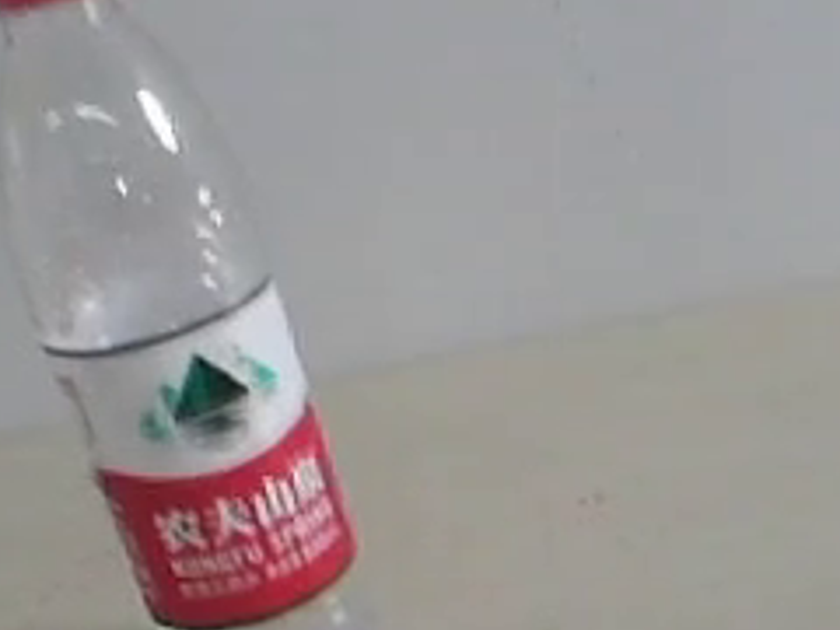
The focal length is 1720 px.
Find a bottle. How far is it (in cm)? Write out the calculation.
Position in the image: (141, 264)
Opposite edges: (47, 349), (268, 272)
Span in pixels = sqrt((268 - 47)**2 + (349 - 272)**2) = 234 px
Real span ~ 6.0 cm
Distance = focal length * real span / span in pixels = 1720 * 6.0 / 234 = 44.1 cm
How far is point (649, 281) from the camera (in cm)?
66.6
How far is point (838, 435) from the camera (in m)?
0.56
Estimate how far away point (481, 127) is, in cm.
63.9
